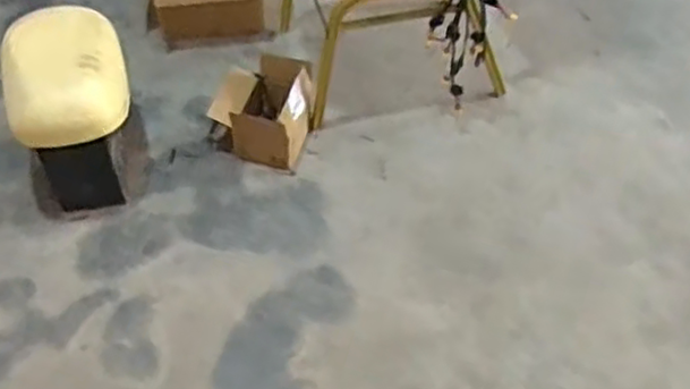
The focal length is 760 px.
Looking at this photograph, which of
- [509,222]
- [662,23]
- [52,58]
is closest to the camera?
[52,58]

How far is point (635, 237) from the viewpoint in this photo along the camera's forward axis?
1800 millimetres

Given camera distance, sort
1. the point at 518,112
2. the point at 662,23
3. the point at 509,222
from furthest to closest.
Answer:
the point at 662,23
the point at 518,112
the point at 509,222

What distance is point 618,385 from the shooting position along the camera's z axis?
1.583 metres

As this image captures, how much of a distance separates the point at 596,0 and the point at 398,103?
0.757 metres

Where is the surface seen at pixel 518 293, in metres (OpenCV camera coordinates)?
(0.377, 0.219, 1.710)

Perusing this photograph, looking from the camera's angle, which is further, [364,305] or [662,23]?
[662,23]

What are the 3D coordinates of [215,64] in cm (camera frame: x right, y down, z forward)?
(-36.7, -36.8, 214.0)

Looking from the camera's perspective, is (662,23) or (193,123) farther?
(662,23)

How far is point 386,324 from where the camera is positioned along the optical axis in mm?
1667

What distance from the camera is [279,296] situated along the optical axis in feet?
5.389

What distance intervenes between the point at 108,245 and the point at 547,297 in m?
0.998

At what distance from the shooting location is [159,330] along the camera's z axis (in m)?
1.564

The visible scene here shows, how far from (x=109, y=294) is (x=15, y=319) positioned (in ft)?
0.710

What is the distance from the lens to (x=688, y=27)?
2.260 m

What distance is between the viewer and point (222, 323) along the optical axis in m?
1.567

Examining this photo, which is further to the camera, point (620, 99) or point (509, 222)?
point (620, 99)

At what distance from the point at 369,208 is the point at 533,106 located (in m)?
0.569

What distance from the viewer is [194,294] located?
1608 millimetres

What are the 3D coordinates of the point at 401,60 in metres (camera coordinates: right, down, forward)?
(0.139, -0.338, 1.977)

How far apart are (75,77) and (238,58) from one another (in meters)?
0.643

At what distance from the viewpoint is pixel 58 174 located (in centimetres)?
164.1

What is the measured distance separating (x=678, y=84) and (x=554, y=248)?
825 mm
